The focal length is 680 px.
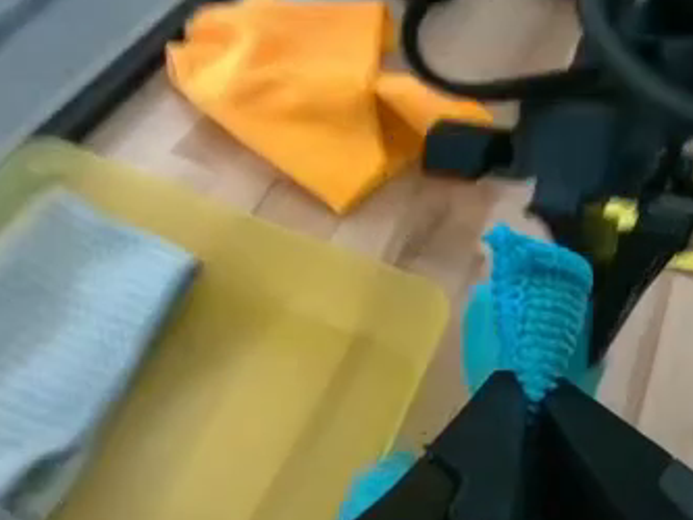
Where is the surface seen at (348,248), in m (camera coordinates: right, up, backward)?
(0.003, 0.007, -0.442)

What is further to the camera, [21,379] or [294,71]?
[294,71]

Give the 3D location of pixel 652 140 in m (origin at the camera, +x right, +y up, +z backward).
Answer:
(0.110, 0.043, -0.229)

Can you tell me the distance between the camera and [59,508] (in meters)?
0.352

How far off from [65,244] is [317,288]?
13.9 cm

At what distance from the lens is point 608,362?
390 mm

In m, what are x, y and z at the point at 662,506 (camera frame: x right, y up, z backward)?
(0.029, -0.023, -0.058)

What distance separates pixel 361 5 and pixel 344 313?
0.875 feet

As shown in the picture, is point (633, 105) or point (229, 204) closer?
point (633, 105)

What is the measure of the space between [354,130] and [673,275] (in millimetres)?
237

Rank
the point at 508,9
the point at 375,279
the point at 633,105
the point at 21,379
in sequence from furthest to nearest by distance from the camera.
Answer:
the point at 508,9
the point at 375,279
the point at 21,379
the point at 633,105

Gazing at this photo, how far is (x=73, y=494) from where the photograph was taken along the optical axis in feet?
1.167

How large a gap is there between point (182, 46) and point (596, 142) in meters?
0.359

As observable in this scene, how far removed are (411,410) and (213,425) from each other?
0.349ft

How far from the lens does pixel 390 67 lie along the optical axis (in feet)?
1.772

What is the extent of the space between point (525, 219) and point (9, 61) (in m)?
1.771

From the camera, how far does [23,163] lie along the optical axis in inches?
16.06

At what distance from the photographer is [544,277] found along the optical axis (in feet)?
0.336

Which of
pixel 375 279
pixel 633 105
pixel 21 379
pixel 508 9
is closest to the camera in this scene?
pixel 633 105

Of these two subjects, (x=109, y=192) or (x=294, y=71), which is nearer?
(x=109, y=192)

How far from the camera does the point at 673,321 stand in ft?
1.333

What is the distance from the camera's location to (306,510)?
347mm

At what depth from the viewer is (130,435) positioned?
1.221 ft
